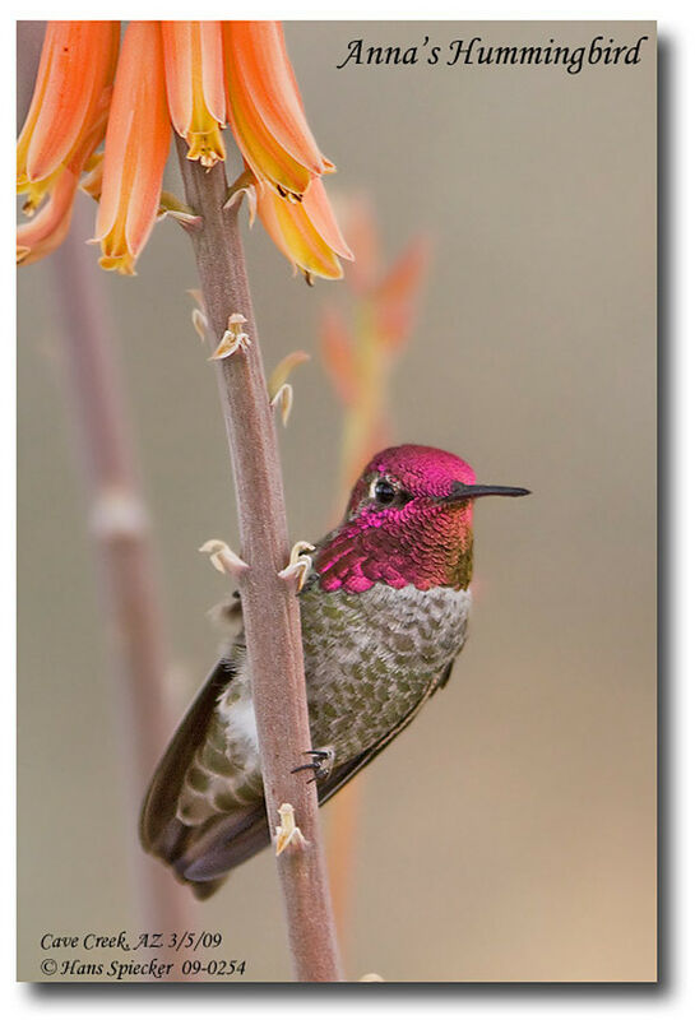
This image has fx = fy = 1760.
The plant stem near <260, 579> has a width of 0.8 cm.
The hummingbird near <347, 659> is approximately 3.6 cm in width.
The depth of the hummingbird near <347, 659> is 29.3 cm.
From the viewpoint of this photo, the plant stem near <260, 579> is 28.5 cm away.
